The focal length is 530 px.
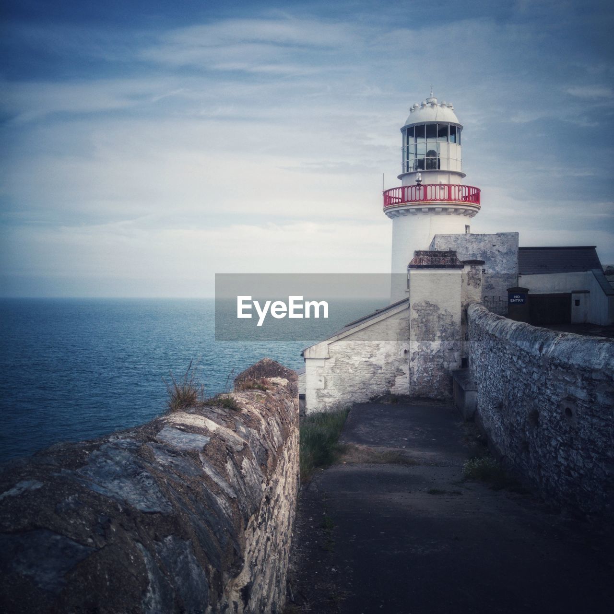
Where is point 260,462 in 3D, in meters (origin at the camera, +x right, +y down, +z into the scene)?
(-0.31, 1.05, 3.59)

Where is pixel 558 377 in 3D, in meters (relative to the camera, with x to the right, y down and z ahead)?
(2.72, 0.77, 5.78)

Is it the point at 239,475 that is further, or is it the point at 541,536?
the point at 541,536

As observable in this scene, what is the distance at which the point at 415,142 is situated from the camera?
22.4 m

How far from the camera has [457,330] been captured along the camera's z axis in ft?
46.6

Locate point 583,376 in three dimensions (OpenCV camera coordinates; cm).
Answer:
(269, 68, 520)

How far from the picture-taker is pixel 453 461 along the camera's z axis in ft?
30.0

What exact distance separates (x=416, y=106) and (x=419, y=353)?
497 inches

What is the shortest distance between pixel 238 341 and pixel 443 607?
6503 centimetres

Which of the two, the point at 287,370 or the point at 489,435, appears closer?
the point at 287,370

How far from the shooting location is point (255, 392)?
193 inches

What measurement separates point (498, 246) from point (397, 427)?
764cm

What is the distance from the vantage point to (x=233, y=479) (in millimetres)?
2902

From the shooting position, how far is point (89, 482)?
191 cm

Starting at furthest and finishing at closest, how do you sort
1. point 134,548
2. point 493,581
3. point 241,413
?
1. point 493,581
2. point 241,413
3. point 134,548

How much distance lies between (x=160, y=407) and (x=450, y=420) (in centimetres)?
1971

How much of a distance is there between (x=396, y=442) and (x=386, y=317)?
4998 millimetres

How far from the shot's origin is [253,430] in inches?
147

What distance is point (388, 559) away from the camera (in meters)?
5.11

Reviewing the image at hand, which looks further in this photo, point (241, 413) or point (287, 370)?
point (287, 370)

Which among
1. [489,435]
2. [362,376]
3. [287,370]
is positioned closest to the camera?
[287,370]

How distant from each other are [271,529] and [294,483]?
2.19 m

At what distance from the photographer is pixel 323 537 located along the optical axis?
5.75 m
